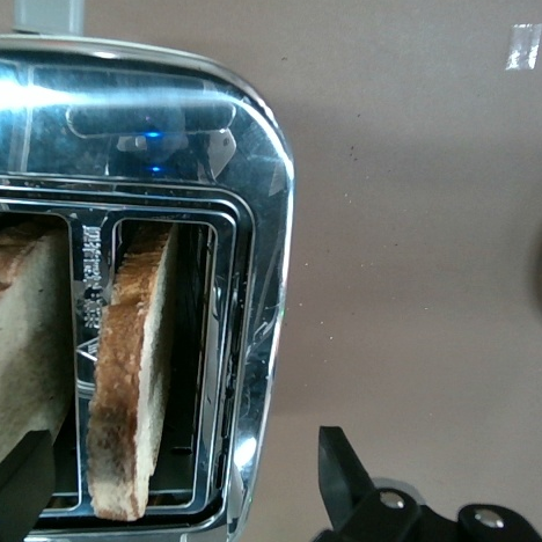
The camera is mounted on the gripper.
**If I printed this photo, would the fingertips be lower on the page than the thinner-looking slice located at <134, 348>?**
Yes.

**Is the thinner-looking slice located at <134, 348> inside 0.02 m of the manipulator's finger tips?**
No.

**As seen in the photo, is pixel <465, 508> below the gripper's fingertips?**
Yes.

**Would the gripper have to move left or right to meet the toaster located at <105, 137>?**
Left.

